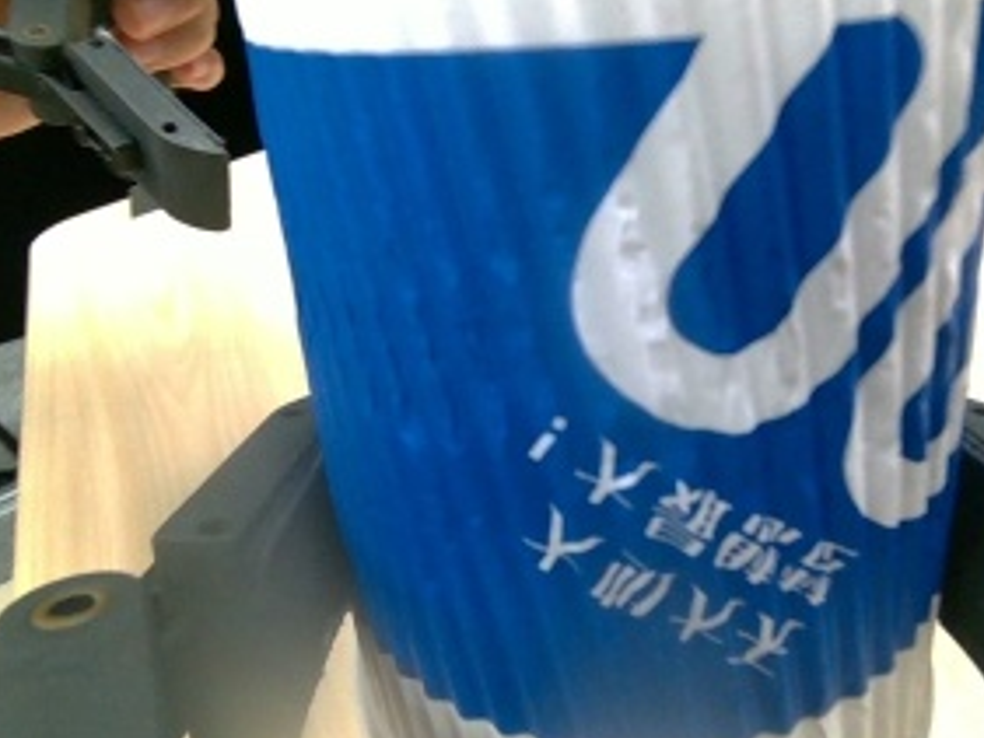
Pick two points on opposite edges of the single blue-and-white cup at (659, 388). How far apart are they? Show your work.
Real span ≈ 5.4 cm
Opposite edges: (313, 388), (964, 388)
Span in pixels = 964 − 313 = 651 px
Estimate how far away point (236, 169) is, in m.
0.505
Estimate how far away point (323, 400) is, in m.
0.066
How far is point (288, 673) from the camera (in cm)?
7.1
